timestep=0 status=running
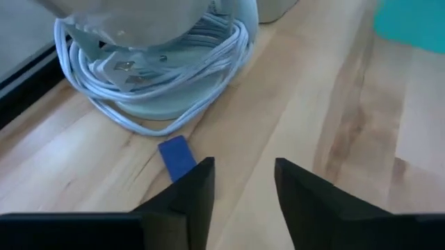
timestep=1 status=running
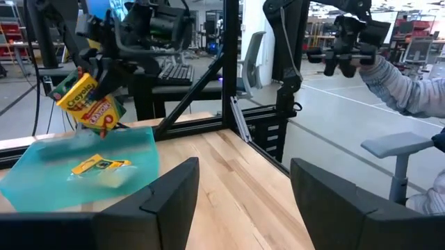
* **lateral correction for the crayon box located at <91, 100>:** left
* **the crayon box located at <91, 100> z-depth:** 16.1 in
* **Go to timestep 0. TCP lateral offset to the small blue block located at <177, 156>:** left 1.7 in
